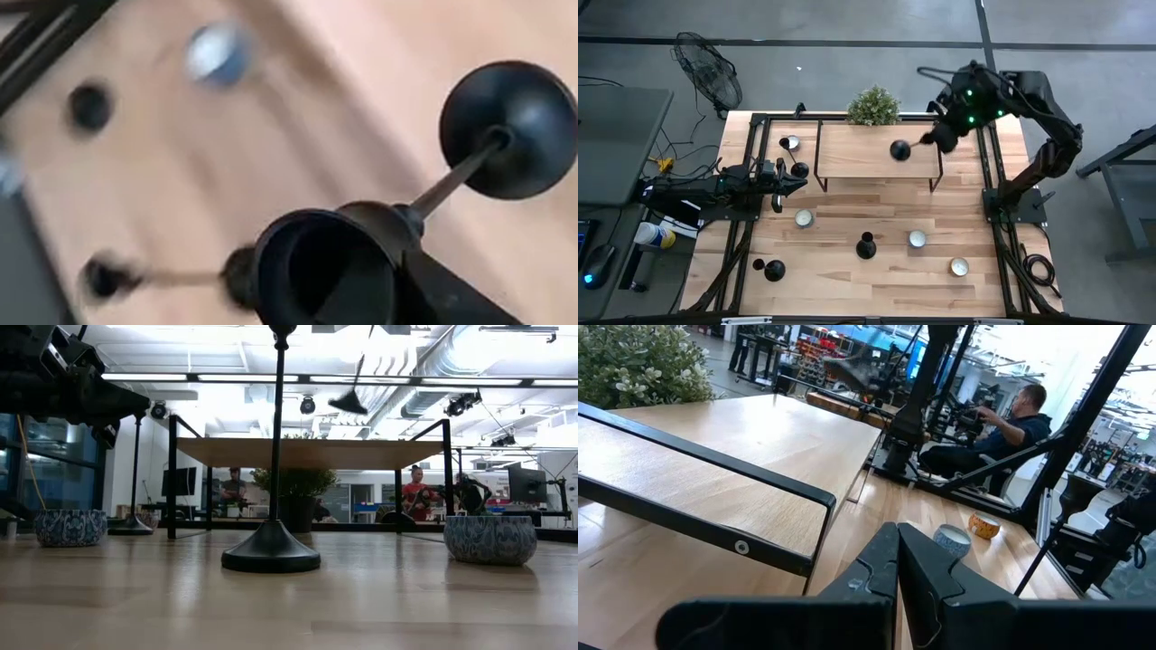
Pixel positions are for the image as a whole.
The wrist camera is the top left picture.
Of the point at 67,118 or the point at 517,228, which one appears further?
the point at 67,118

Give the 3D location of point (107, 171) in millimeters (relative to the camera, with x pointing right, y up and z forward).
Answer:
(-211, -12, 693)

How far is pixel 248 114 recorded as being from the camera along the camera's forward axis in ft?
2.012

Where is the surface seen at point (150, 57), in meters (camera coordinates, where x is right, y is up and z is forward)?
(-0.161, 0.125, 0.697)

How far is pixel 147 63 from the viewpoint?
698mm

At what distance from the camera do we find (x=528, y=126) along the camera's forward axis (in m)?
0.176

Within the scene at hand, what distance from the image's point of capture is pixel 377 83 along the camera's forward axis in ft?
1.272

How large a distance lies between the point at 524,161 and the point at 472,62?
0.196 m

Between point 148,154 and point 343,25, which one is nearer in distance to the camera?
point 343,25

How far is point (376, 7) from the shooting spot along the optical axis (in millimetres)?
400

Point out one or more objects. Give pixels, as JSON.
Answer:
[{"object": "thin stem", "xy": [452, 181]}]

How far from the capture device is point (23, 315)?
0.706 metres

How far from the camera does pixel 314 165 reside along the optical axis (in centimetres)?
56.3

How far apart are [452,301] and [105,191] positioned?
65.2cm

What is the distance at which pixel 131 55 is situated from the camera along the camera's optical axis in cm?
71.1

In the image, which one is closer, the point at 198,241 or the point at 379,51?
the point at 379,51

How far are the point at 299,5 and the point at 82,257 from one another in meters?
0.420
